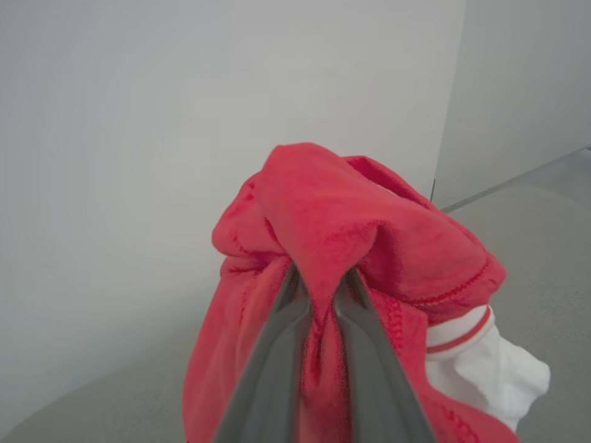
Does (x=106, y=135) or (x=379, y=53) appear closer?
(x=106, y=135)

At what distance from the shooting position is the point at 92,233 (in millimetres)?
483

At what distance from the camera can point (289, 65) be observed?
43.7 cm

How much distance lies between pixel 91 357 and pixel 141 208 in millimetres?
276

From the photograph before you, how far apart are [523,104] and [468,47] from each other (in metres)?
0.33

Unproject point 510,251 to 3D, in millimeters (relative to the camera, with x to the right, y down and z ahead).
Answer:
(372, 52, 489)

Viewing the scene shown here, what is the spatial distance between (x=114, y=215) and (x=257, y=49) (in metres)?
0.32

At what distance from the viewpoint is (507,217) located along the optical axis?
0.55 m

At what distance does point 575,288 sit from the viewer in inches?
16.54

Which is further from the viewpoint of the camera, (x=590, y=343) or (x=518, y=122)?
(x=518, y=122)

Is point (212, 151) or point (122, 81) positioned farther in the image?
point (212, 151)

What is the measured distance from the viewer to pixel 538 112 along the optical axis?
2.662 ft

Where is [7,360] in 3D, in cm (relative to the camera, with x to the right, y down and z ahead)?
(-41.8, 20.3, 46.6)

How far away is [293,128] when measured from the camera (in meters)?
0.50

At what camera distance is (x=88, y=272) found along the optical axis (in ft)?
1.71

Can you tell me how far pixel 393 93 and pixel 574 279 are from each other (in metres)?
0.43

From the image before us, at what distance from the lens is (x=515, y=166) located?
3.124 feet
